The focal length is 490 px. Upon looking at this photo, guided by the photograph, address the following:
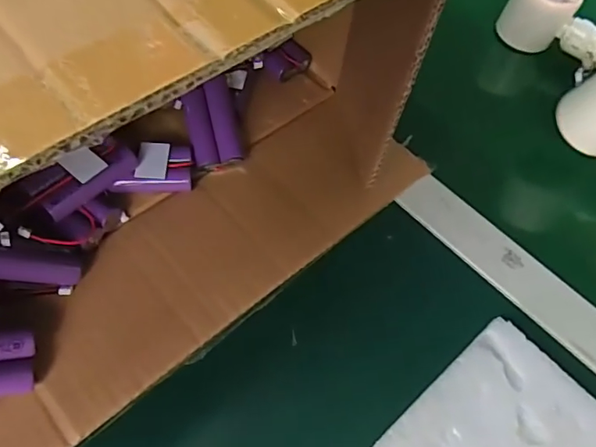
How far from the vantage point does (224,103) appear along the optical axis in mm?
363

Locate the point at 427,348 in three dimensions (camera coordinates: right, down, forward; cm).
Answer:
(8.0, 7.7, 31.0)

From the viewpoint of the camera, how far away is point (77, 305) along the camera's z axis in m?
0.289

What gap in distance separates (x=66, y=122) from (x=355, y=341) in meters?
0.241

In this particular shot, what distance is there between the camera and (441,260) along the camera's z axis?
35.1 cm

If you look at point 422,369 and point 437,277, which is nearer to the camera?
point 422,369

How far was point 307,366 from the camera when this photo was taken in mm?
305

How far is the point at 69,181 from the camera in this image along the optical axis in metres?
0.297

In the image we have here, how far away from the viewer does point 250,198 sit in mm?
349

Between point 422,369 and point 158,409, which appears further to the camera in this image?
point 422,369

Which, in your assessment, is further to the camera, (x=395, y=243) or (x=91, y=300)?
(x=395, y=243)

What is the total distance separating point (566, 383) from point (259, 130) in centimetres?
26.8

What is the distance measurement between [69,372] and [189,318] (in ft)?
0.241

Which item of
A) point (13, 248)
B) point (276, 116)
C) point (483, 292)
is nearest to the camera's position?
point (13, 248)

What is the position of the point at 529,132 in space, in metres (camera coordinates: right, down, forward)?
(0.217, -0.086, 0.475)

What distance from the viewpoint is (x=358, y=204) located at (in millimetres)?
361

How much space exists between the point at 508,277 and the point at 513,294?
12mm

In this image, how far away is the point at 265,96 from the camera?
40.2 cm

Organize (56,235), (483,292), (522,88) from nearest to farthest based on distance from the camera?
1. (56,235)
2. (483,292)
3. (522,88)

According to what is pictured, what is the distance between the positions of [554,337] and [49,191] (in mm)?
335

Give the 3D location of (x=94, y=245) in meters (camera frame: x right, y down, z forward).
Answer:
(-0.132, 0.014, 0.312)

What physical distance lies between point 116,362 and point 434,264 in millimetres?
218

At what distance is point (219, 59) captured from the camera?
129mm
